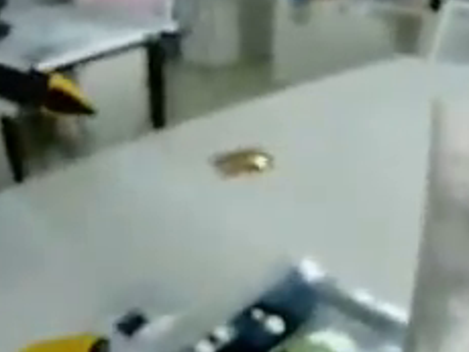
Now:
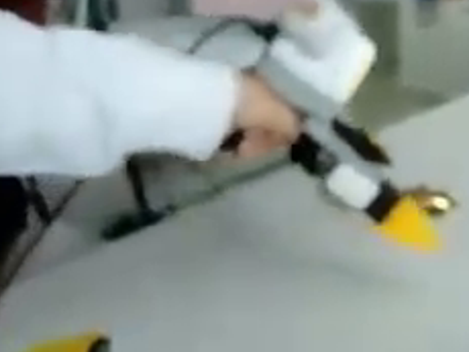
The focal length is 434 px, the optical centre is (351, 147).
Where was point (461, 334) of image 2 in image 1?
[258, 250]
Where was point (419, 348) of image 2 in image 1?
[223, 259]
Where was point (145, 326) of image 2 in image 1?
[23, 247]
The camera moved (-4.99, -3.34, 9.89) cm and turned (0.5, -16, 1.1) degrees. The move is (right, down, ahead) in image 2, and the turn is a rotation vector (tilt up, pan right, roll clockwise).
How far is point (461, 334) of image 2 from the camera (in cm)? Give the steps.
Match in image 1: (258, 250)
Lens distortion: too large to triangulate
Depth ≈ 26.3 cm
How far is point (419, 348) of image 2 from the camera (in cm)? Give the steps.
Match in image 1: (223, 259)
Lens distortion: too large to triangulate
Depth ≈ 25.5 cm
